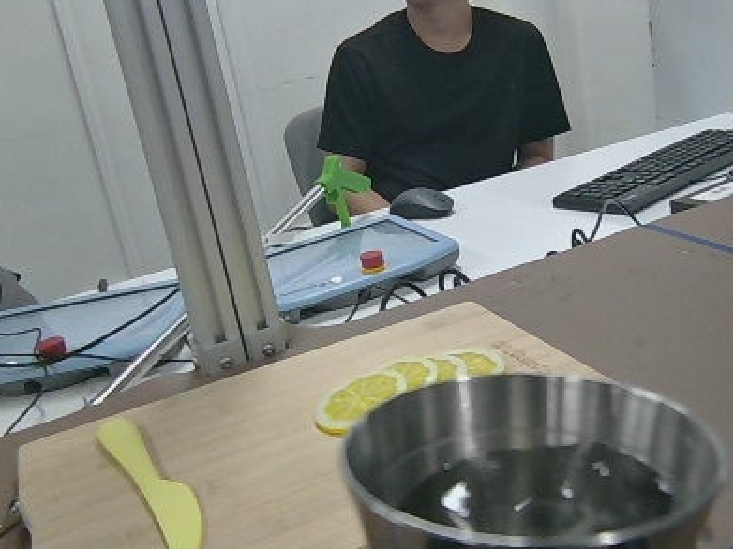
Input: Need to know the nearer one: pixel x=231, y=308 or pixel x=124, y=501. Reply in plain English.
Output: Of the two, pixel x=231, y=308 and pixel x=124, y=501, the one nearest the camera is pixel x=124, y=501.
Input: Need to know the nearer one: pixel x=164, y=105 or pixel x=606, y=150. Reply in plain English.
Output: Of the two, pixel x=164, y=105 and pixel x=606, y=150, the one nearest the camera is pixel x=164, y=105.
Input: Need to know the nearer one: pixel x=45, y=47 or pixel x=432, y=150. Reply in plain English.
Output: Of the two, pixel x=45, y=47 and pixel x=432, y=150, the one nearest the camera is pixel x=432, y=150.
Input: Can you tell how far pixel x=602, y=364 is from the camera, in centimetres? Reply in plain English.
Output: The z-distance from the camera to pixel x=602, y=364 is 56.5 centimeters.
Input: Measure how far pixel x=124, y=501 and pixel x=45, y=47 are from each other. I need it in centimetres. Reply in plain English.
Output: Straight-line distance, pixel x=124, y=501 to pixel x=45, y=47: 211.3 centimeters.
